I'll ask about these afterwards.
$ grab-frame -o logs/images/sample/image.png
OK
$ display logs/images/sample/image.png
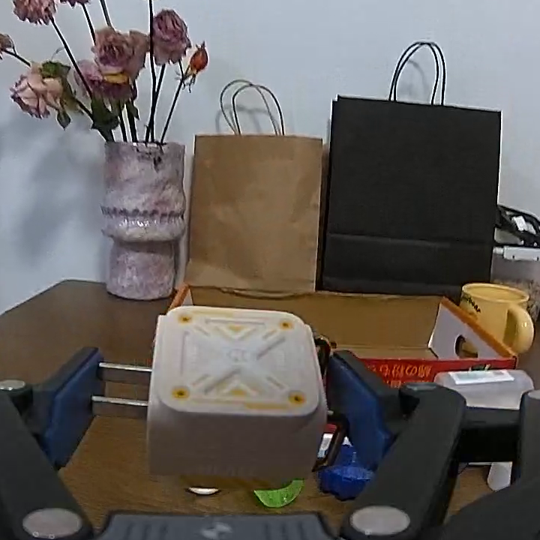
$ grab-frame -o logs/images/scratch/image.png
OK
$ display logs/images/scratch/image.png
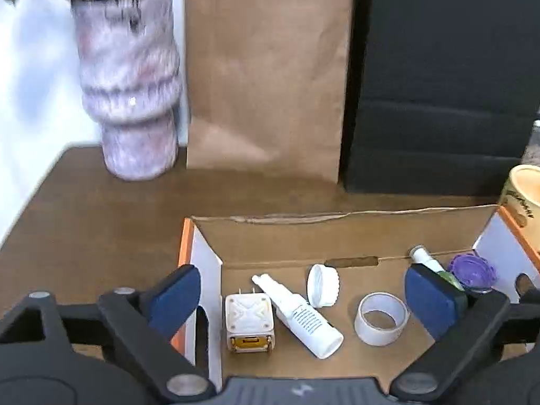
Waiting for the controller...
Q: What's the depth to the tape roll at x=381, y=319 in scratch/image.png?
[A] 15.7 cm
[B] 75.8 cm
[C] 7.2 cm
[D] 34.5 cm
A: [D]
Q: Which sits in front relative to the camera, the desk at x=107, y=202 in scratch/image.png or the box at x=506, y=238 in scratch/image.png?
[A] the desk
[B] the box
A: [B]
